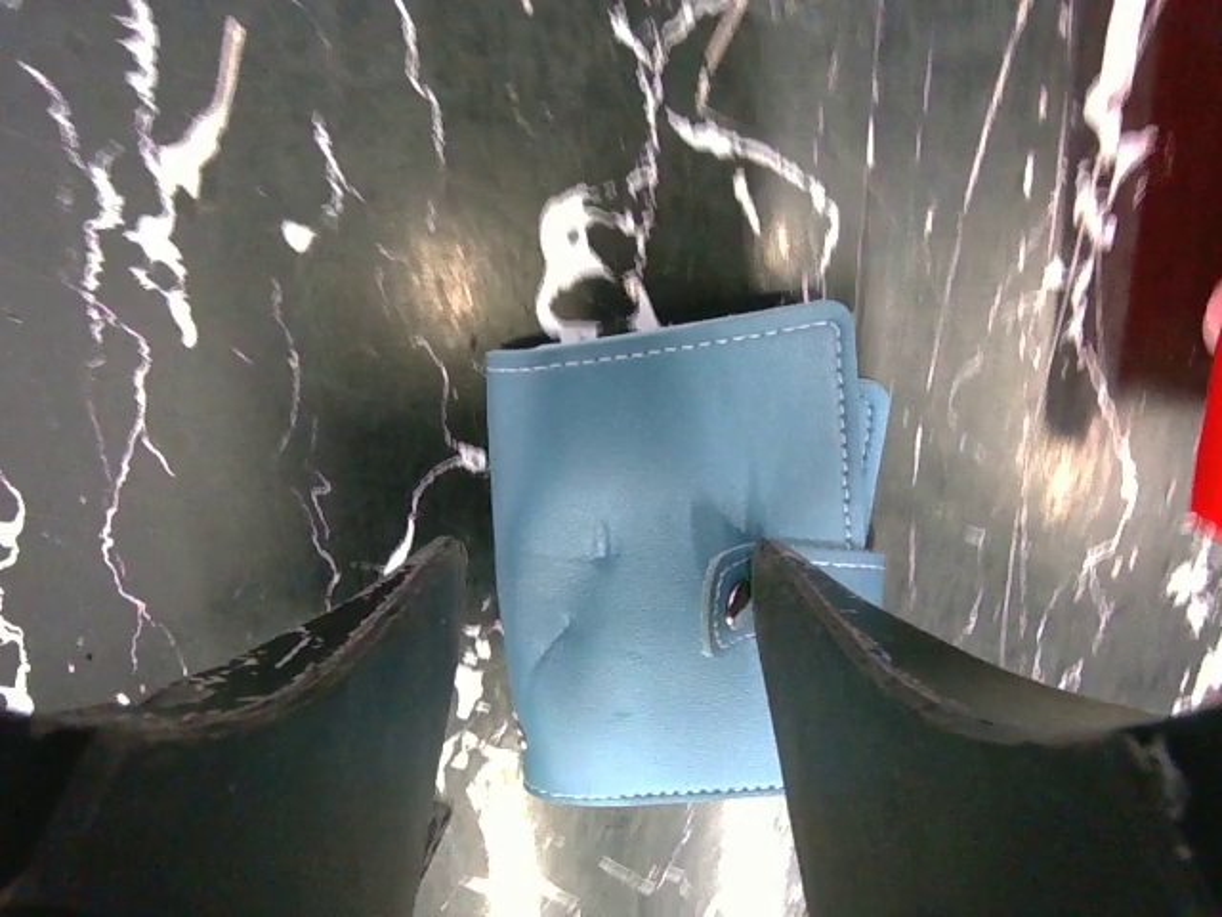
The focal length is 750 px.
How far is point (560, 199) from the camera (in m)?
0.14
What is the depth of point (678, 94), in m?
0.14
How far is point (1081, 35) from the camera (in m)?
0.13
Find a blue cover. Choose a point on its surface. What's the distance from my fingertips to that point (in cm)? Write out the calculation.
Where the fingertips would meet: pixel (609, 564), depth ≈ 14.9 cm
Blue cover: pixel (652, 453), depth ≈ 14.3 cm
Ahead = object depth - fingertip depth = 14.3 - 14.9 = -0.6 cm
Right of the fingertips ≈ 0.8 cm
Down from the fingertips ≈ -2.2 cm
Total distance = √(ahead² + right² + down²) = √((-0.6)² + 0.8² + (-2.2)²) = 2.4 cm
